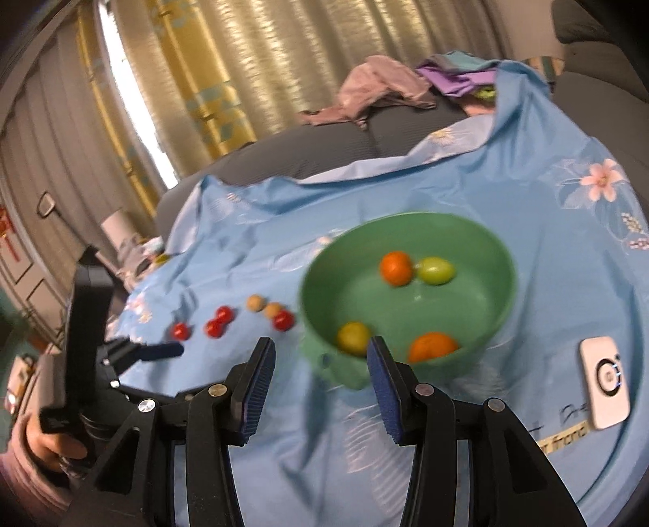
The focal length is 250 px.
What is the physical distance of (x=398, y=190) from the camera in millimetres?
501

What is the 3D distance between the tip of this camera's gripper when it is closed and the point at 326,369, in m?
0.048

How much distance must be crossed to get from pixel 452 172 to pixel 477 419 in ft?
1.615

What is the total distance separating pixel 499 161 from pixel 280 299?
0.552 m

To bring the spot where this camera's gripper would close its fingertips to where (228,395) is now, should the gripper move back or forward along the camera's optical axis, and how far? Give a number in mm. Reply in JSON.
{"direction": "back", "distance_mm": 55}

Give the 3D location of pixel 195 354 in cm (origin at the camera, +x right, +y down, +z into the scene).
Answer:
(-19.8, 11.8, 33.7)

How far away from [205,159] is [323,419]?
1.216m

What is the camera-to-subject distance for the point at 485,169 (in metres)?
0.427

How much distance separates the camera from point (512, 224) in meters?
0.312

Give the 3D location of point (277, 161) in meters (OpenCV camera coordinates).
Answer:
(-0.123, -0.313, 0.609)

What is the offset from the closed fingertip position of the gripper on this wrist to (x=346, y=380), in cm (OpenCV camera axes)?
(1.4, 3.2, 2.8)

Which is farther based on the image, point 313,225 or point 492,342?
point 313,225

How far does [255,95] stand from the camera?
32.32 inches

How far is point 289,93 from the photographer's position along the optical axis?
83.7 centimetres

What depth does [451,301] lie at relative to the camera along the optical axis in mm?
252

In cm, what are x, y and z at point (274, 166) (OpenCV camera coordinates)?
(-13.0, -29.8, 61.1)

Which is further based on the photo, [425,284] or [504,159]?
[504,159]

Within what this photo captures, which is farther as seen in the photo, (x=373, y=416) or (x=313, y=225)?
(x=313, y=225)

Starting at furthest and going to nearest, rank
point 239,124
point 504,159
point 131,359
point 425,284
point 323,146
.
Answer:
1. point 239,124
2. point 323,146
3. point 504,159
4. point 425,284
5. point 131,359

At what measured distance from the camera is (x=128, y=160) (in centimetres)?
88.8

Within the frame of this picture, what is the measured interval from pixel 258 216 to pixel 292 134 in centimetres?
25.3

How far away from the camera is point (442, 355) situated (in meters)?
0.173

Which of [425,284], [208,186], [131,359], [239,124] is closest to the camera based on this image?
[131,359]

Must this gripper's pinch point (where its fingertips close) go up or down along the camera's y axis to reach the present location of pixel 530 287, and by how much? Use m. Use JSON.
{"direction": "up", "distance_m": 0.026}

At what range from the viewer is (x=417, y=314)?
0.261 meters

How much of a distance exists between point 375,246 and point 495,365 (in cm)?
19.5

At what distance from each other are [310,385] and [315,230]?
0.337 m
